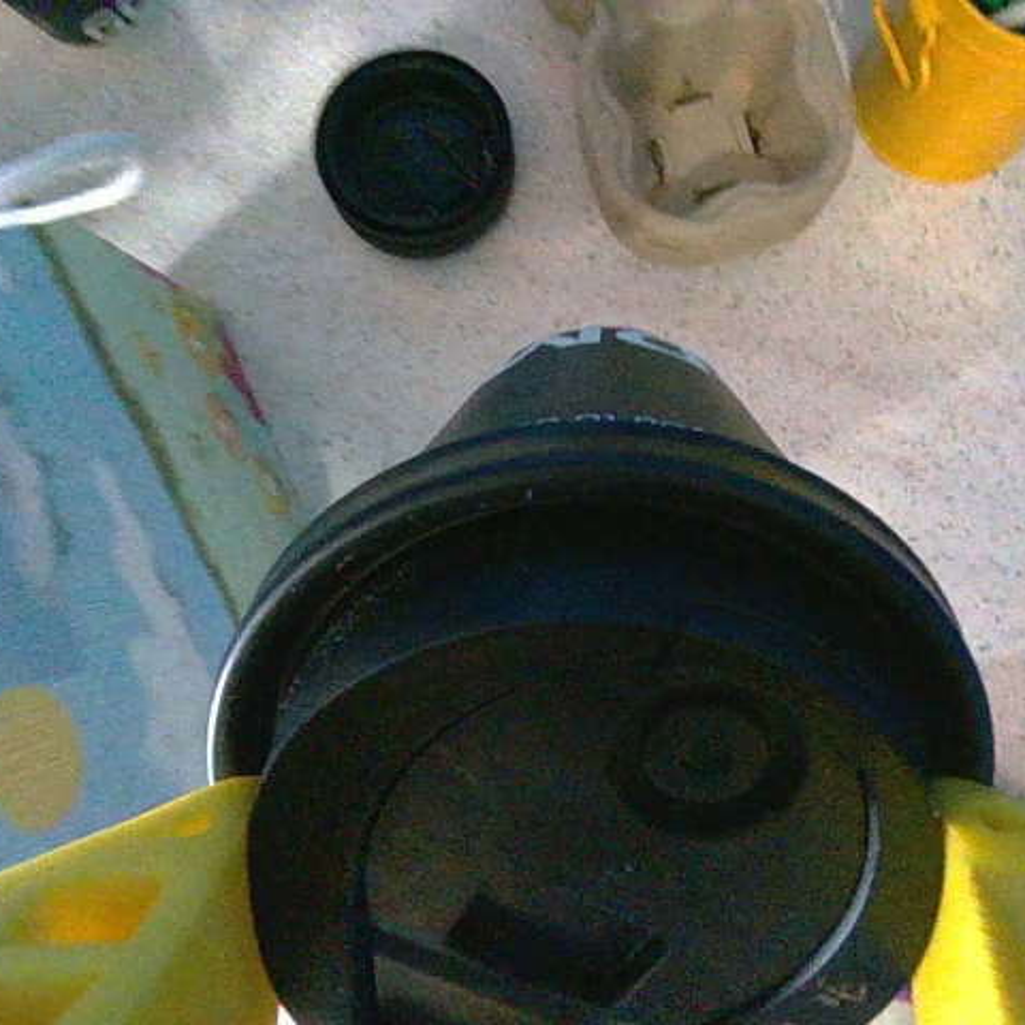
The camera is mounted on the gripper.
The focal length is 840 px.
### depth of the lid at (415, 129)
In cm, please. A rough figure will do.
Around 39cm.

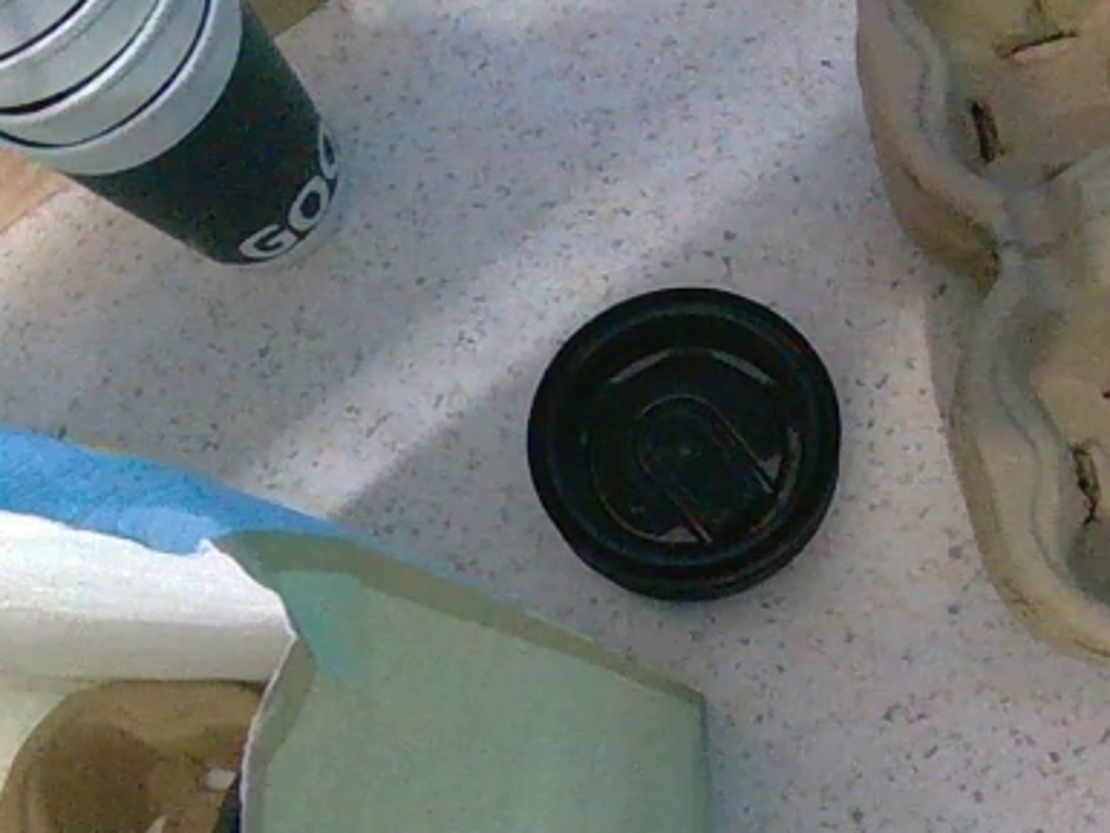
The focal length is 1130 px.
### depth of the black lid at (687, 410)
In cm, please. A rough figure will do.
Around 34cm.

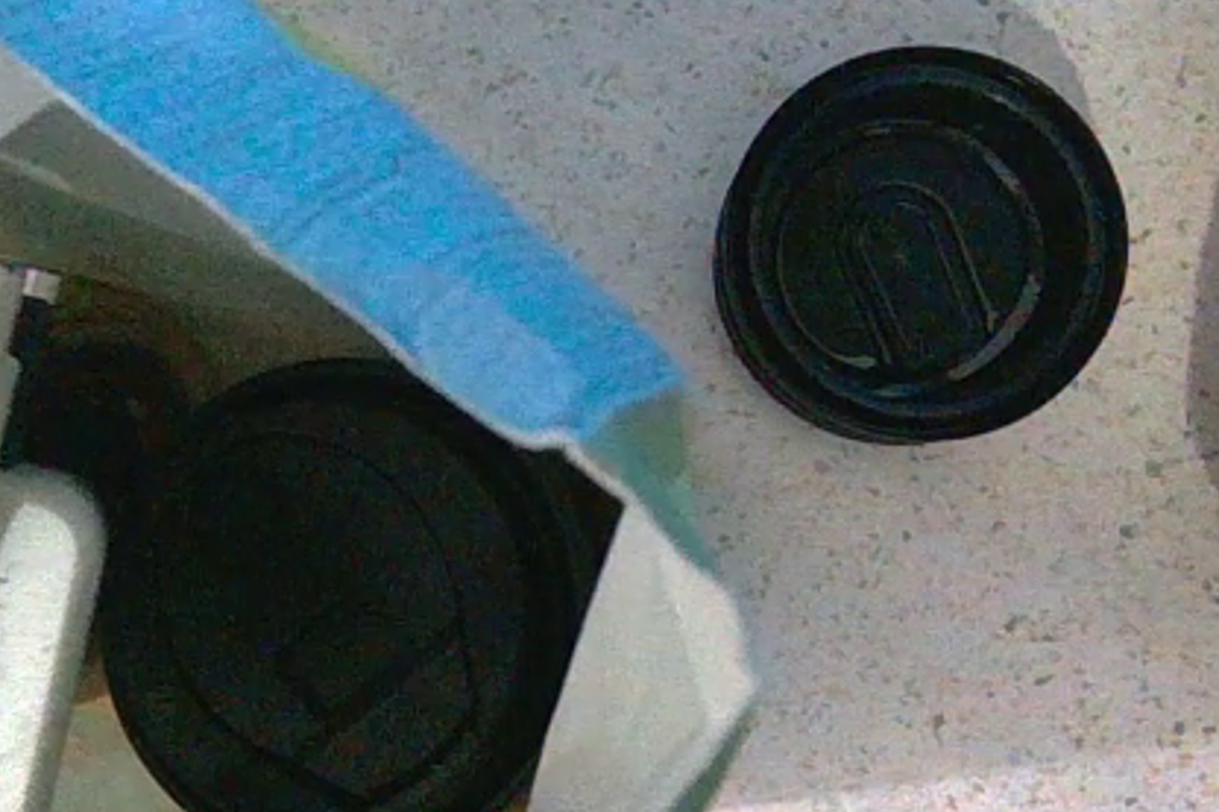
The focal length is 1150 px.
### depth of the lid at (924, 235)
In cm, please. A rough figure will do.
Around 28cm.

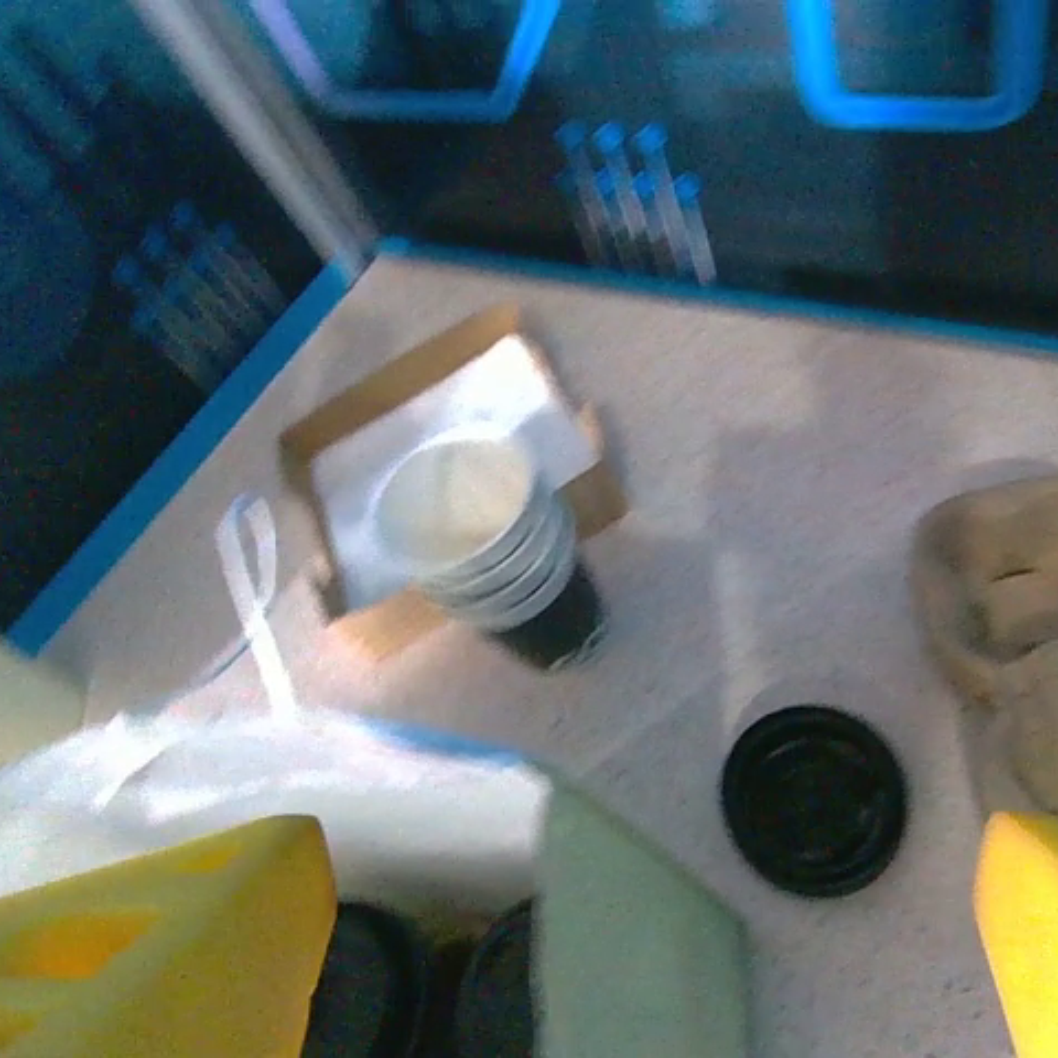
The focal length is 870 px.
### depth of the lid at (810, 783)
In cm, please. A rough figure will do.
Around 44cm.

